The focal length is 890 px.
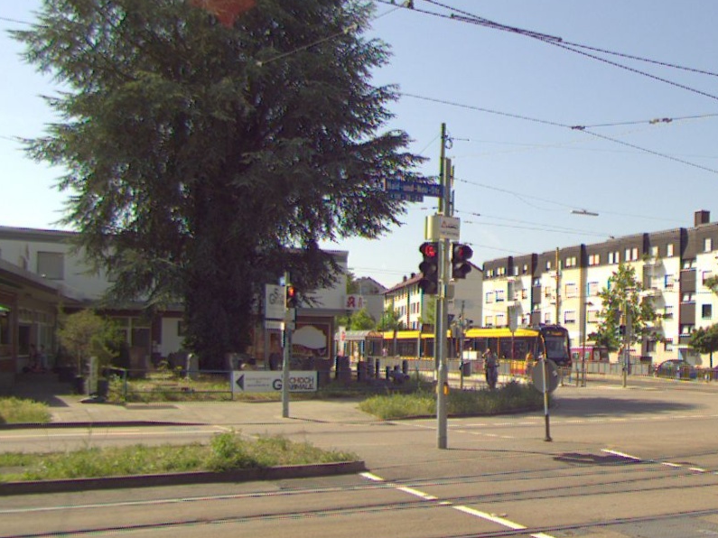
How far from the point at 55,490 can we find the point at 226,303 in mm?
25751

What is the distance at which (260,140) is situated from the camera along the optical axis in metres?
35.2

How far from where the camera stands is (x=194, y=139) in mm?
33172

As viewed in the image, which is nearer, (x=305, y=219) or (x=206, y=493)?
(x=206, y=493)

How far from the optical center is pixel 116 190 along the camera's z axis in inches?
1518

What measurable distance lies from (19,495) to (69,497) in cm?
66

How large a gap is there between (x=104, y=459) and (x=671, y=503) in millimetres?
6369

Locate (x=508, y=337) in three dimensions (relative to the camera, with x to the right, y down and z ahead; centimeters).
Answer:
(934, 403, 5440)

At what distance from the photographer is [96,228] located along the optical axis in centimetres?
3428

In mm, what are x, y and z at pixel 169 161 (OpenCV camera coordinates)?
(-6947, -3817, 35529)

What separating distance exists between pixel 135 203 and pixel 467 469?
25328mm

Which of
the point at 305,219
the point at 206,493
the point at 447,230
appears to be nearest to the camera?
the point at 206,493

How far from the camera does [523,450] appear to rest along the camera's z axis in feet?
41.5

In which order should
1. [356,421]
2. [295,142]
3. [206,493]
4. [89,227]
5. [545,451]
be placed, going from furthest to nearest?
1. [89,227]
2. [295,142]
3. [356,421]
4. [545,451]
5. [206,493]

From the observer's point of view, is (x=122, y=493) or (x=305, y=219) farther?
(x=305, y=219)

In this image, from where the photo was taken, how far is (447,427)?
17.0 meters

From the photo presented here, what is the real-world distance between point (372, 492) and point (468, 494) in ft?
3.33

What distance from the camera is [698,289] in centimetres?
7278

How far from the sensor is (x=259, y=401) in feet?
78.1

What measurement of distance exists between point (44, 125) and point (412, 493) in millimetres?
25373

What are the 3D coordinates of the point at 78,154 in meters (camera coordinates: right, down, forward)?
(-9.08, -3.55, 31.73)

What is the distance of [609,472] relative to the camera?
1077 cm

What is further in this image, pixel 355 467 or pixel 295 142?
pixel 295 142
